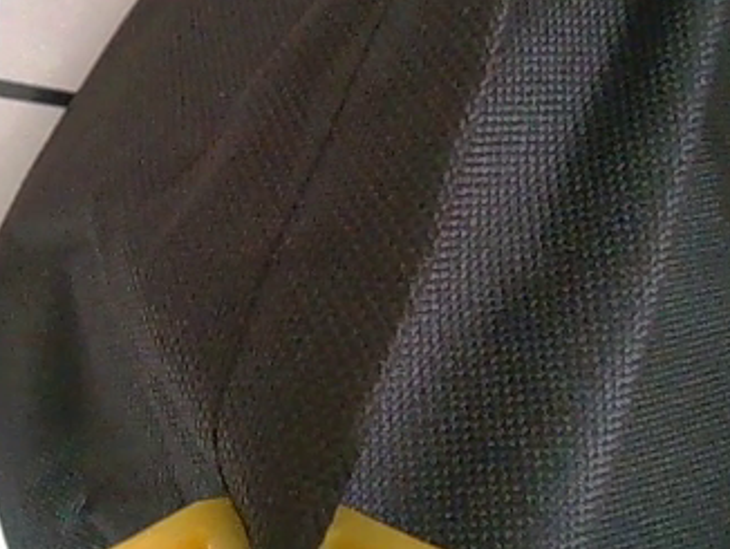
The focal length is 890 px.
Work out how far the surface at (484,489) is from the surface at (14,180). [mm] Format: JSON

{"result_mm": 121}

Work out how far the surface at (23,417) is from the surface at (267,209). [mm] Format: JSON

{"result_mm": 82}

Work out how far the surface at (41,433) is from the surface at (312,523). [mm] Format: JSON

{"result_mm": 93}

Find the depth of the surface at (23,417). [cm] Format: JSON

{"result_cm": 15.8}

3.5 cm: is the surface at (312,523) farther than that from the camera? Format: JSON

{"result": true}

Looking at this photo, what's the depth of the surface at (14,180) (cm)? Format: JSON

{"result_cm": 18.3}

